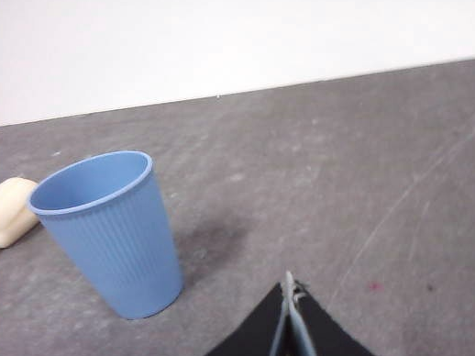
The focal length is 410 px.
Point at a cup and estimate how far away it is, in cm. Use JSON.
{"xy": [99, 205], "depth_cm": 24.8}
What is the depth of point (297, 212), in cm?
39.0
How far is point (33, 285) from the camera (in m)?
0.370
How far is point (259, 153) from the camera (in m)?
0.516
